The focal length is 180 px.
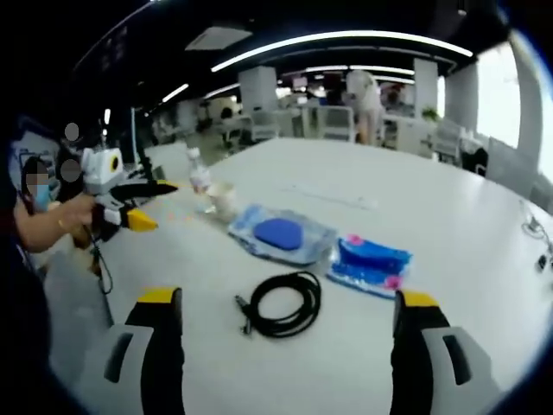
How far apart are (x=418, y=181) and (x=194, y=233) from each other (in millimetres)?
710

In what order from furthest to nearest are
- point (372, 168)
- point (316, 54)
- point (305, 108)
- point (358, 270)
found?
1. point (316, 54)
2. point (305, 108)
3. point (372, 168)
4. point (358, 270)

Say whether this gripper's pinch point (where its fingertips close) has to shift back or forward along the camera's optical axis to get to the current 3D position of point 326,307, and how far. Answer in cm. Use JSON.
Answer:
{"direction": "forward", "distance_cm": 10.8}

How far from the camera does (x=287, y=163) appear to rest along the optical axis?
722 millimetres

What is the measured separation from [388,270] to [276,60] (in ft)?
20.541

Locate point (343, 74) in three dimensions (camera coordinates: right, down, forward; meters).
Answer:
(1.006, -2.357, 2.417)

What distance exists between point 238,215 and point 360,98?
242.4 centimetres

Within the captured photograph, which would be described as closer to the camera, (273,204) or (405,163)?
(273,204)

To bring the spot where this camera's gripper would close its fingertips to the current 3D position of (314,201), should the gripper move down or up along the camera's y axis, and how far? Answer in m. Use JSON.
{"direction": "up", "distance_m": 0.078}

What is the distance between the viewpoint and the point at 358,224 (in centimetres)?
37.8

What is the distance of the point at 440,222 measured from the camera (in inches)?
13.26

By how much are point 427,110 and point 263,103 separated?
4.499m

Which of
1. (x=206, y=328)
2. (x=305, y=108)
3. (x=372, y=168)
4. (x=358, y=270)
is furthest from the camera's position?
(x=305, y=108)

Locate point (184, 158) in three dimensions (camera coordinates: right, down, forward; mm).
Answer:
(-1199, -621, 1883)

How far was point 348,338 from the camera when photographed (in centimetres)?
19.0

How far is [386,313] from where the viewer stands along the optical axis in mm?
207

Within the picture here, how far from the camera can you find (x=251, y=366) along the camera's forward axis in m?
0.169

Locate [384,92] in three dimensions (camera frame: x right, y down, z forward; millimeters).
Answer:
(2766, -3277, 3760)

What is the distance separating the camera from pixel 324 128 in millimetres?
2283

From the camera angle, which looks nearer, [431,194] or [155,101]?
[431,194]

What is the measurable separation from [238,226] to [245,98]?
18.647 feet

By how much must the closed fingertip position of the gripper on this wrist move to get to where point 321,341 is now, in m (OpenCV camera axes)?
(0.037, 0.116, 0.066)

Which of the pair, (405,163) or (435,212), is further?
(405,163)

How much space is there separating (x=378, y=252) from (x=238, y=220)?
0.956ft

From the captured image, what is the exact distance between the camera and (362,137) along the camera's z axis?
7.153 ft

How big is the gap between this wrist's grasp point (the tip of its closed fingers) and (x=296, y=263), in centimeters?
18.6

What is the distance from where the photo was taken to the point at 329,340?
192 mm
